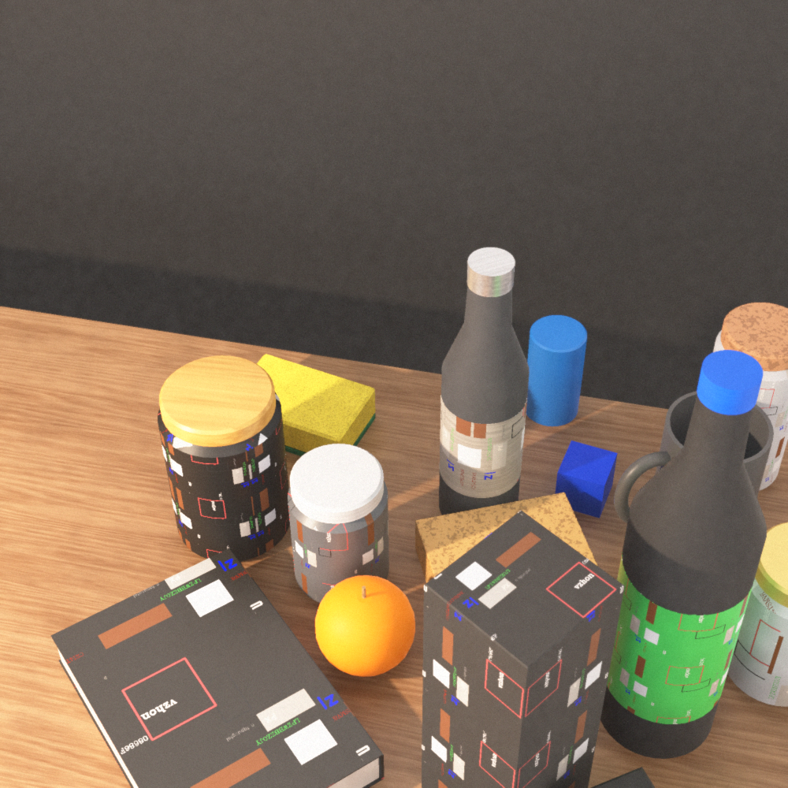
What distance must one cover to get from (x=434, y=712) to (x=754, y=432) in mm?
332

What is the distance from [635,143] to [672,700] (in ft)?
2.14

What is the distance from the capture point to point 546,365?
1.00 metres

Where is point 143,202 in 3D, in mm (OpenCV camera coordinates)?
(-282, -216, 1468)

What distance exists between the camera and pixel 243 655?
2.811 ft

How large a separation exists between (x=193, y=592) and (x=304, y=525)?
0.10 meters

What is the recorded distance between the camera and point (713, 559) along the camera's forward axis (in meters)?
0.70

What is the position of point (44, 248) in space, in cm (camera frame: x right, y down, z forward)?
(-41.6, -17.3, 155.3)

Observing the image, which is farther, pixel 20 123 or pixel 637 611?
pixel 20 123

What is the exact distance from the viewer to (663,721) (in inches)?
31.59

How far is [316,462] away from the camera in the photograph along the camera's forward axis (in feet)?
2.88

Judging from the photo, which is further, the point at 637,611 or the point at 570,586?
the point at 637,611

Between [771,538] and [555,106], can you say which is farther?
[555,106]

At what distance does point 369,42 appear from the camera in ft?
4.15

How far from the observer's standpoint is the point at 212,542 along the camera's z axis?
930 mm

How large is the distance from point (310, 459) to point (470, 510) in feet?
0.43

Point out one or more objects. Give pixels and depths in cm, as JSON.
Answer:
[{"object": "block", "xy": [586, 477], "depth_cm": 96.0}]

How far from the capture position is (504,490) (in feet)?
3.09
